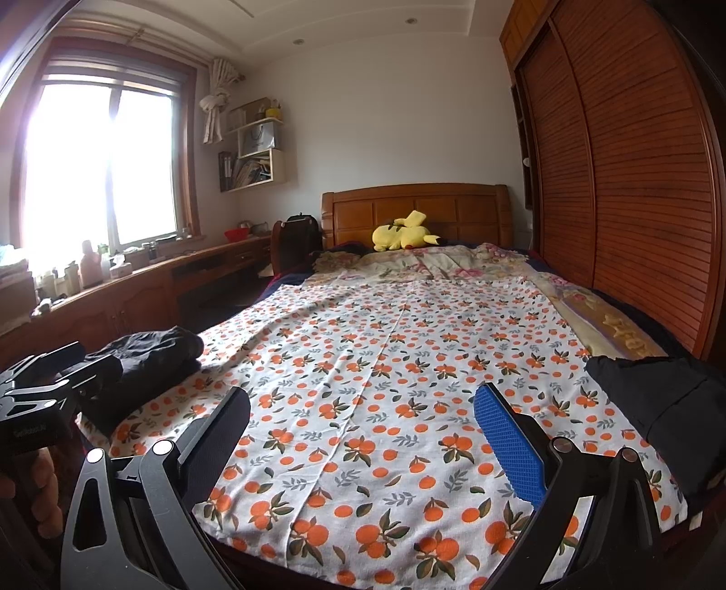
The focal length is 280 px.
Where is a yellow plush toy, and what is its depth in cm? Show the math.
Location: (407, 232)
Opposite edges: (372, 234), (425, 227)
Size in pixels = √((425 - 372)² + (234 - 227)²) = 53 px
Real size ≈ 38.0 cm
Distance from the camera = focal length × real size / size in pixels = 280 × 38.0 / 53 = 200.8 cm
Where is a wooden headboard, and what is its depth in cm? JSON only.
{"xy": [475, 213], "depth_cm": 192.0}
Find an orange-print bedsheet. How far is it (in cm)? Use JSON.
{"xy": [364, 474], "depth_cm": 32.8}
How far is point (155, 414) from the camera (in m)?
0.428
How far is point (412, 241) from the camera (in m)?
1.862
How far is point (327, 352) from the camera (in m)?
0.718
